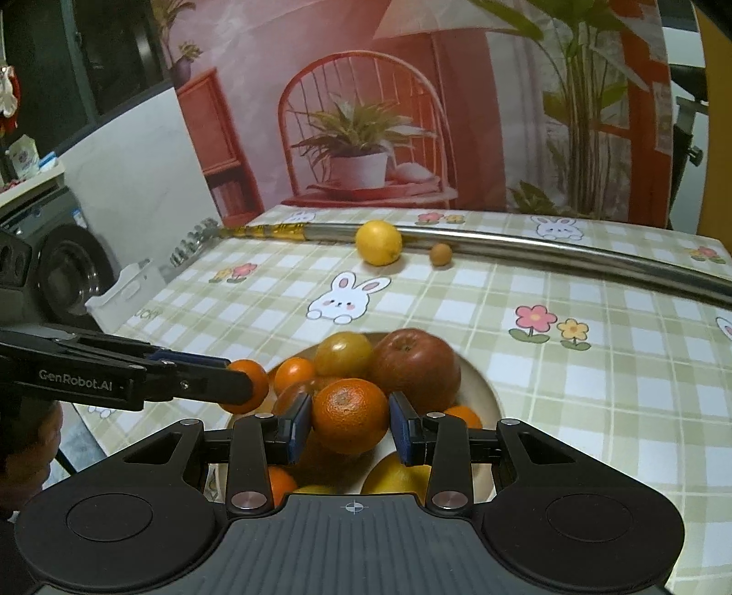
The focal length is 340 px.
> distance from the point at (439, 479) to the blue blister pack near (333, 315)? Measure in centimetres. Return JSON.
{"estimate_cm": null}
